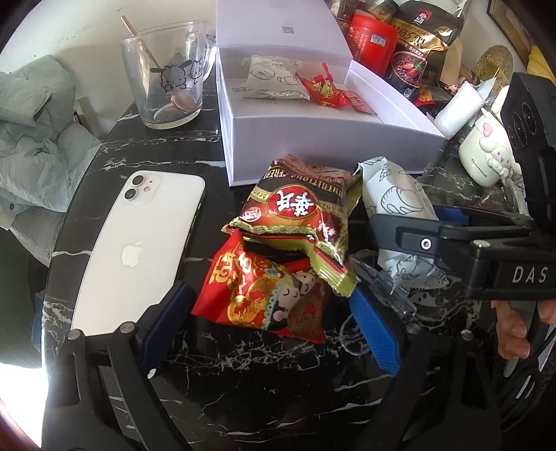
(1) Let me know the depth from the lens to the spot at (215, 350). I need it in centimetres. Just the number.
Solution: 10.0
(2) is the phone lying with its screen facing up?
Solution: No, its back with the camera is facing up.
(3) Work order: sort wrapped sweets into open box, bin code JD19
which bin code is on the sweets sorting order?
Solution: The bin code is JD19.
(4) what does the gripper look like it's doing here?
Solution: picking up wrapped snacks or candy
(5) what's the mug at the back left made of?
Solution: clear glass, it seems
